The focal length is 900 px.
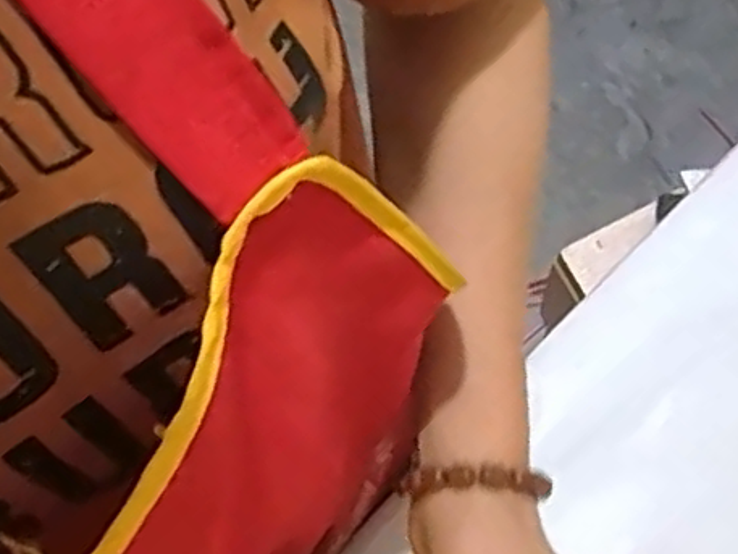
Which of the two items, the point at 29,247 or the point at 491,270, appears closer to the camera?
the point at 29,247

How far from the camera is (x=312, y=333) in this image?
220mm

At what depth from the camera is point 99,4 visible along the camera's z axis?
0.500ft

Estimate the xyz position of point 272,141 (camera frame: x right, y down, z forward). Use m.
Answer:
(-0.019, -0.027, 0.183)

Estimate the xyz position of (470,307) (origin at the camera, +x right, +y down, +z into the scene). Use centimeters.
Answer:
(3.5, 1.0, 30.4)

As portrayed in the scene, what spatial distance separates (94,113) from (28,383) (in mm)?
57

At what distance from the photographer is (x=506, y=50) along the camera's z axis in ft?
1.009

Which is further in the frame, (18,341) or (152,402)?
(152,402)

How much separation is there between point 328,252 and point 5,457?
7.8 centimetres

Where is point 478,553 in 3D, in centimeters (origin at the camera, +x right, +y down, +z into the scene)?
(3.4, 8.4, 27.3)

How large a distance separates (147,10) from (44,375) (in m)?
0.075

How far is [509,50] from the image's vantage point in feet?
1.009

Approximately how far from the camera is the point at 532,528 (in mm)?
281

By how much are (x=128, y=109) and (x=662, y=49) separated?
155.5 cm

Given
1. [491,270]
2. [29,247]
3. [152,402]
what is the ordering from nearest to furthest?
[29,247] → [152,402] → [491,270]

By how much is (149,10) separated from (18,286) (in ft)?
0.183

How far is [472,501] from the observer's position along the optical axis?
0.283 metres

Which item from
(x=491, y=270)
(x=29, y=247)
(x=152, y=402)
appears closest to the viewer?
(x=29, y=247)

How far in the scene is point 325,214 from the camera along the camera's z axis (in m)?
0.200

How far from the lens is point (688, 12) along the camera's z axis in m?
1.553

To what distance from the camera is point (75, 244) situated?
0.564 ft
